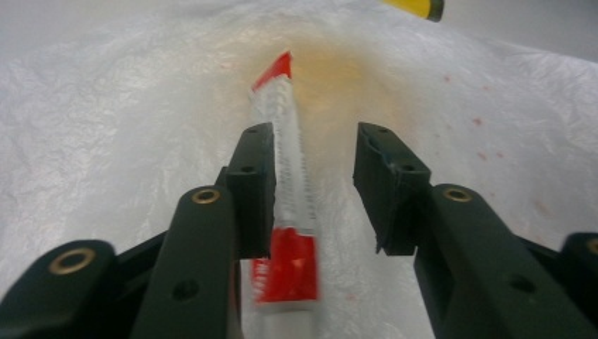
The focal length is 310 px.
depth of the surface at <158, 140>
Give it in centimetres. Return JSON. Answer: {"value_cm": 14.0}
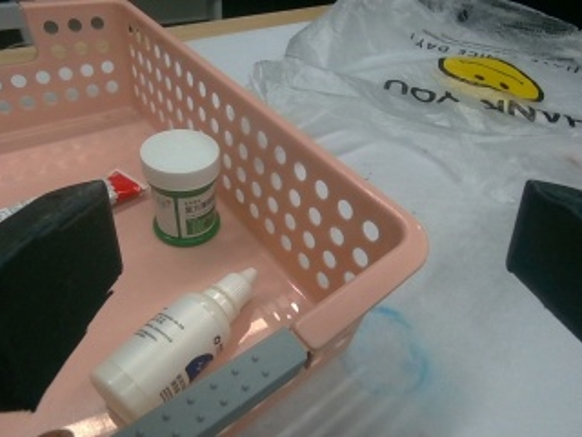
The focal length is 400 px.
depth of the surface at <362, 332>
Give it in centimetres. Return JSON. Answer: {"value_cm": 20.4}
